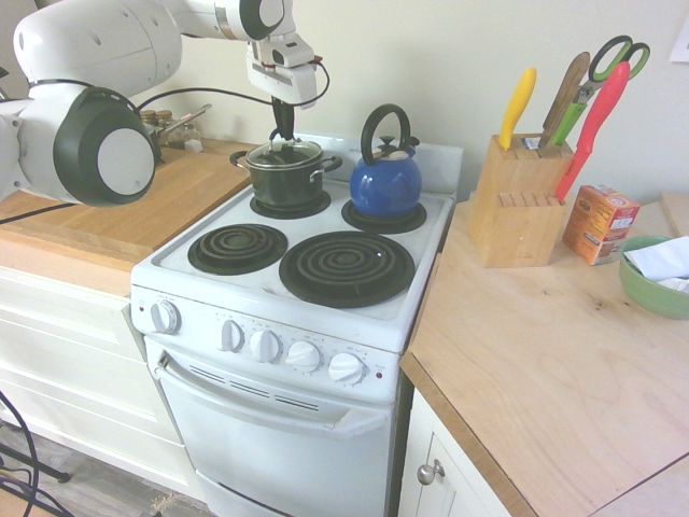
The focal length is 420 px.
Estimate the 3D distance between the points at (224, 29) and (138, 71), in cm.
25.2
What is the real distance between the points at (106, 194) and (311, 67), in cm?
49.0
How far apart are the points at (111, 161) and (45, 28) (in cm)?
14.1
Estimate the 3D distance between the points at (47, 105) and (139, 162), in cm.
9.5
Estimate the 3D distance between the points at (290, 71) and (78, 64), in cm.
40.1
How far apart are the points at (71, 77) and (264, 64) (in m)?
0.444
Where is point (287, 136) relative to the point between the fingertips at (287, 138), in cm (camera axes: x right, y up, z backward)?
0.2, 0.0, 1.5
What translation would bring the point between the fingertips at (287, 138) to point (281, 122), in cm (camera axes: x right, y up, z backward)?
-0.9, 2.5, 3.4
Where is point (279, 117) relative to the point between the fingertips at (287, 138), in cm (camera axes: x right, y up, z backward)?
-1.4, 3.3, 3.5
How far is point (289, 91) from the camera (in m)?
0.798
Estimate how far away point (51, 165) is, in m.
0.393
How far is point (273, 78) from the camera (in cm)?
81.8
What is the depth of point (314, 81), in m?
0.778
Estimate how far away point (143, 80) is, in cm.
49.3
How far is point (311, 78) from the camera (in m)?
0.771
